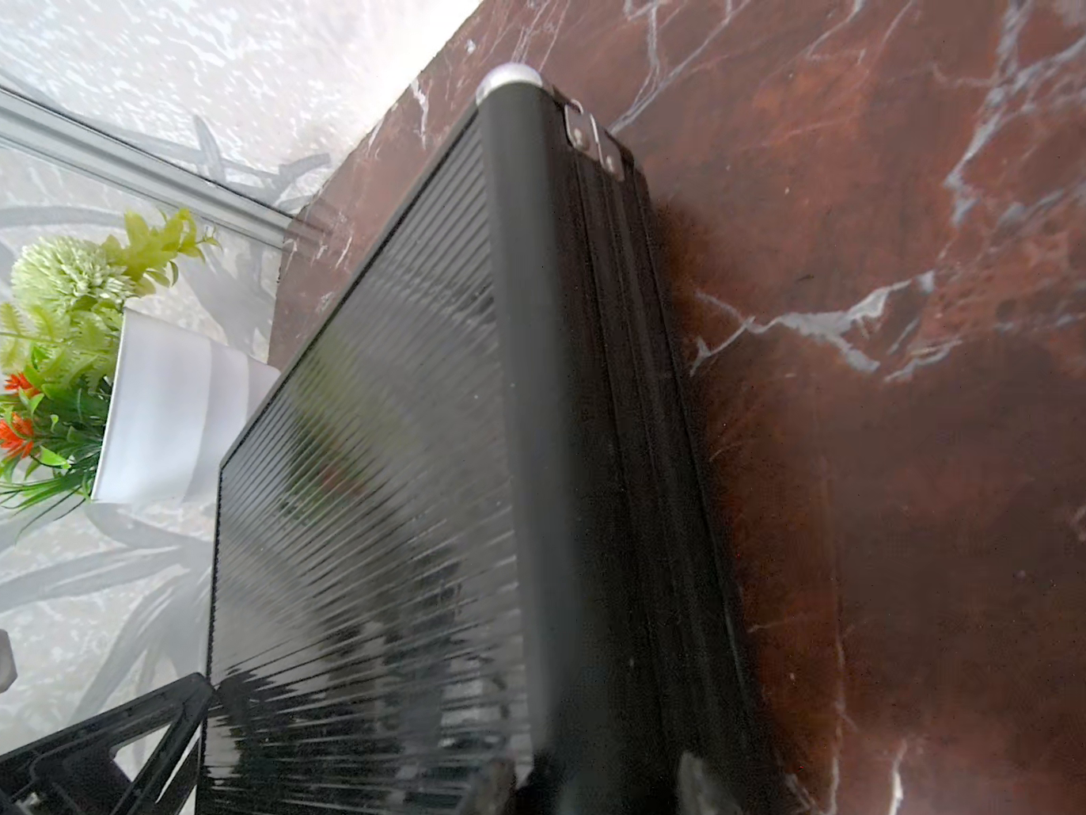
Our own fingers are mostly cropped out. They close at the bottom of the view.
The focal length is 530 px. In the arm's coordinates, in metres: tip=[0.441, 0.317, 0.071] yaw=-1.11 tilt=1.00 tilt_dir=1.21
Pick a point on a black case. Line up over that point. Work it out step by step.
Black case: at (472, 592)
Going straight down, the gripper lands at: (593, 783)
Error right in the picture ≈ -0.036 m
Error up in the picture ≈ 0.031 m
Picture right, in the arm's axes = (cos(yaw), sin(yaw)) = (cos(-1.11), sin(-1.11)) = (0.445, -0.896)
Picture up, in the arm's axes = (-sin(yaw), cos(yaw)) = (0.896, 0.445)
Move = error right × picture right + error up × picture up = -0.036 × (0.445, -0.896) + 0.031 × (0.896, 0.445) = (0.012, 0.046) m
Target = tip + move = (0.441, 0.317) + (0.012, 0.046) = (0.453, 0.363) m
Distance to move = √(0.012² + 0.046²) = 0.048 m
Lined up to begin with (within 0.02 m)? 0.048 ≥ 0.02, so no
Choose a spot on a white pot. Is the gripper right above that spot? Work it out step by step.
White pot: at (187, 394)
Going straight down, the gripper lands at: (593, 783)
Error right in the picture ≈ -0.354 m
Error up in the picture ≈ 0.148 m
Picture right, in the arm's axes = (cos(yaw), sin(yaw)) = (cos(-1.11), sin(-1.11)) = (0.445, -0.896)
Picture up, in the arm's axes = (-sin(yaw), cos(yaw)) = (0.896, 0.445)
Move = error right × picture right + error up × picture up = -0.354 × (0.445, -0.896) + 0.148 × (0.896, 0.445) = (-0.025, 0.383) m
Target = tip + move = (0.441, 0.317) + (-0.025, 0.383) = (0.416, 0.700) m
Distance to move = √((-0.025)² + 0.383²) = 0.384 m
Lined up (within 0.02 m)? 0.384 ≥ 0.02, so no
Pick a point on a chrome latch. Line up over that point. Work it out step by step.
Chrome latch: at (594, 143)
Going straight down, the gripper lands at: (593, 783)
Error right in the picture ≈ -0.022 m
Error up in the picture ≈ 0.147 m
Picture right, in the arm's axes = (cos(yaw), sin(yaw)) = (cos(-1.11), sin(-1.11)) = (0.445, -0.896)
Picture up, in the arm's axes = (-sin(yaw), cos(yaw)) = (0.896, 0.445)
Move = error right × picture right + error up × picture up = -0.022 × (0.445, -0.896) + 0.147 × (0.896, 0.445) = (0.122, 0.085) m
Target = tip + move = (0.441, 0.317) + (0.122, 0.085) = (0.563, 0.402) m
Distance to move = √(0.122² + 0.085²) = 0.149 m
Lined up to begin with (within 0.02 m)? 0.149 ≥ 0.02, so no
